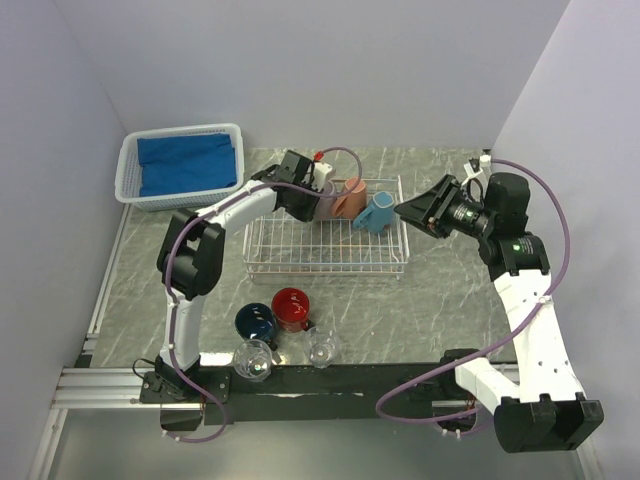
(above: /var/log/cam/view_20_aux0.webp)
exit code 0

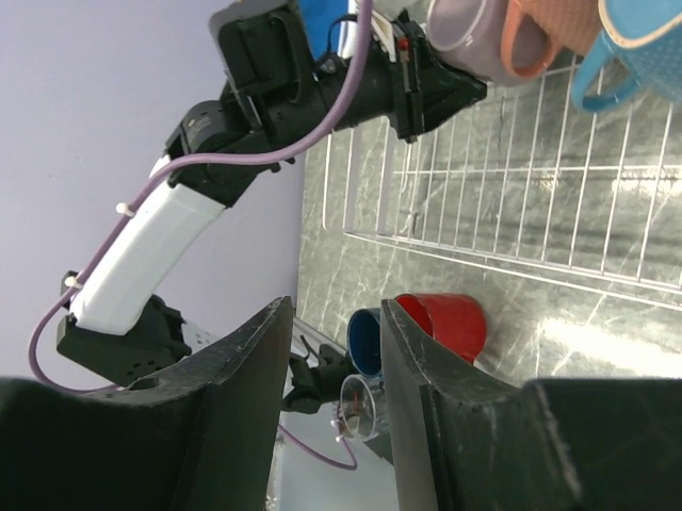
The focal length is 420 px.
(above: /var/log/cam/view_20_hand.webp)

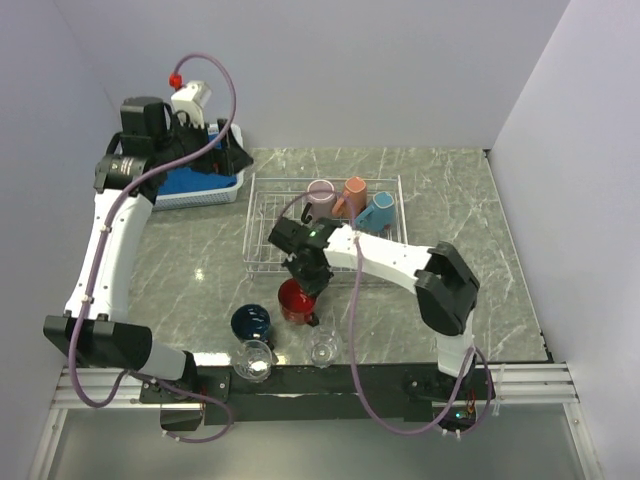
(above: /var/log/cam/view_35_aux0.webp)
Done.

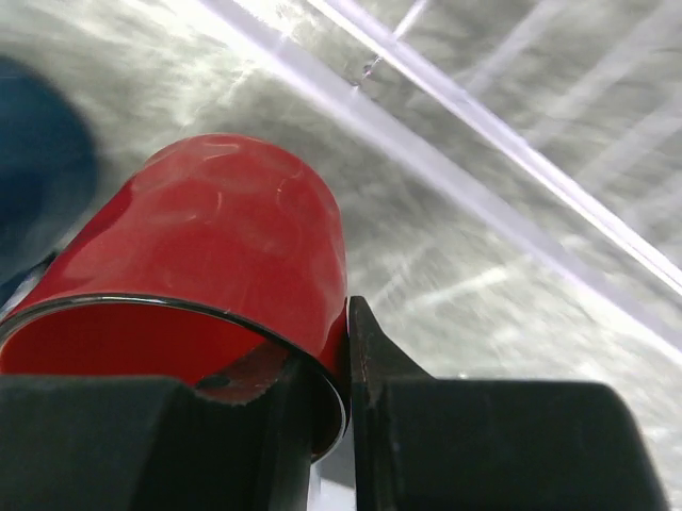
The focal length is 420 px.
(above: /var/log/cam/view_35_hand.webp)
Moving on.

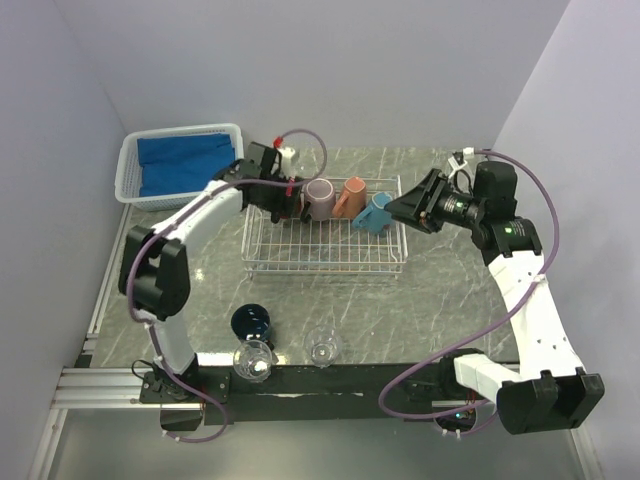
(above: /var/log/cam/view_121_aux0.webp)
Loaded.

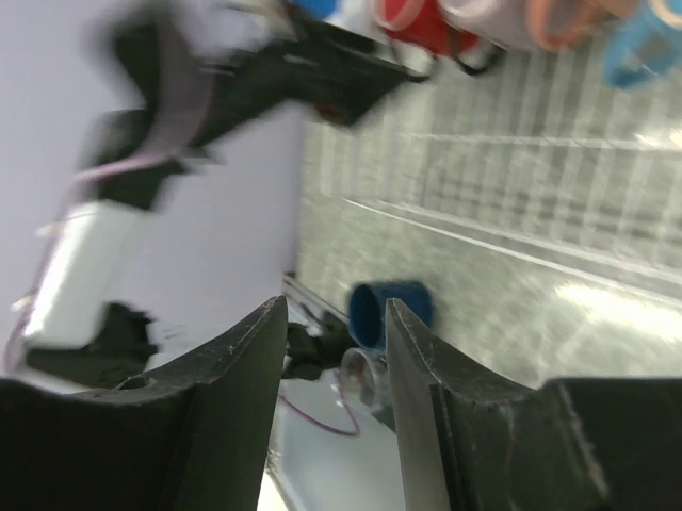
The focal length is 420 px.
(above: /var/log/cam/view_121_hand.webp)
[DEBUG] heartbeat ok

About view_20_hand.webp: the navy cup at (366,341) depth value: 0.574 m
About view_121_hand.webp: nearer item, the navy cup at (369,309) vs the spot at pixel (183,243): The navy cup at (369,309)
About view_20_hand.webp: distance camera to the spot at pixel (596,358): 0.374 m
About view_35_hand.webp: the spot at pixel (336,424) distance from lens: 0.114 m
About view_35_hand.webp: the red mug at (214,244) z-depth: 0.102 m
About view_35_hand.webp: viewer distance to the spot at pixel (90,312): 0.129 m
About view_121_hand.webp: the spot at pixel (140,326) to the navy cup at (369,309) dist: 0.293 m
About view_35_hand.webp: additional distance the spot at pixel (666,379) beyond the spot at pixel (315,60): 0.115 m
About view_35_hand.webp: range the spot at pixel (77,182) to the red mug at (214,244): 0.128 m
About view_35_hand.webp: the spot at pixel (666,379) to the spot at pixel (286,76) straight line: 0.306 m
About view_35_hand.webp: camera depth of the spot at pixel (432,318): 0.252 m
